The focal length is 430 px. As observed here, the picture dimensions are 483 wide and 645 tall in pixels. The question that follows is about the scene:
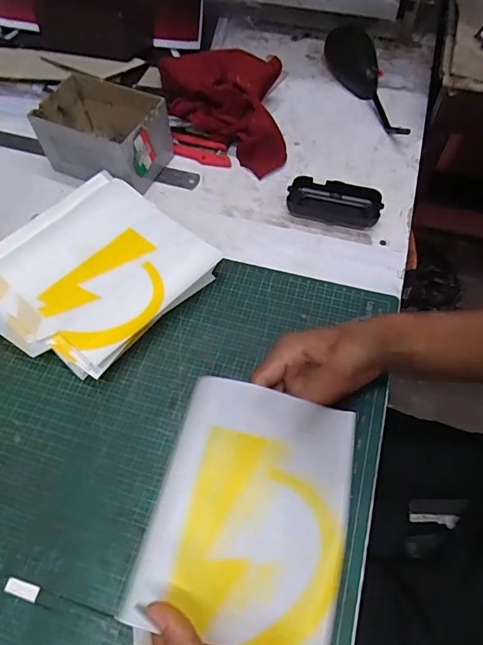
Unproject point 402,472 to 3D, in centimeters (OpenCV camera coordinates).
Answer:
(18.1, 16.8, 48.5)

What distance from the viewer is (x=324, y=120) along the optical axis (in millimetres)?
647

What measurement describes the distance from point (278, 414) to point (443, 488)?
0.247 meters

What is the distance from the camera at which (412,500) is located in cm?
46.0

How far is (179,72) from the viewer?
0.626 m

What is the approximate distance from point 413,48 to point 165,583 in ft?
2.932

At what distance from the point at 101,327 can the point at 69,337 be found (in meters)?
0.033

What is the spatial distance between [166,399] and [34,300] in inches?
7.06

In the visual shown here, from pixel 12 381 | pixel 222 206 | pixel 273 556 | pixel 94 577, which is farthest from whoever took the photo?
pixel 222 206

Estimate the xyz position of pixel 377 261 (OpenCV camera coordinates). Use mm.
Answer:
(162, -73, 511)

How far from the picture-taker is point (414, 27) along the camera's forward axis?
0.758m

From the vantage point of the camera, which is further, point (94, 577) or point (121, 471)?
point (121, 471)

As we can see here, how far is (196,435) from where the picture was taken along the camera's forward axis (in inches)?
13.09

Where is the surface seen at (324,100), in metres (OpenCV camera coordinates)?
(0.132, -0.352, 0.682)

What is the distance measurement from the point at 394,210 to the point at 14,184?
0.514m

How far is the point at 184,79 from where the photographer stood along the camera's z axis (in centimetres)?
60.7

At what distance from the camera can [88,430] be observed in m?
0.412

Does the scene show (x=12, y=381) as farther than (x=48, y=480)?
Yes

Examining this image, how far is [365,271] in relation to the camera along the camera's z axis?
0.502 metres

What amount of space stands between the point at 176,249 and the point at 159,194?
143mm

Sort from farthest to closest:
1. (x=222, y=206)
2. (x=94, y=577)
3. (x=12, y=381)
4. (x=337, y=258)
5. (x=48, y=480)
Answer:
(x=222, y=206) > (x=337, y=258) > (x=12, y=381) > (x=48, y=480) > (x=94, y=577)

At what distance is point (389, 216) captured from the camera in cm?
54.9

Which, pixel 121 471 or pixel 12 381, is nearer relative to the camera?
pixel 121 471
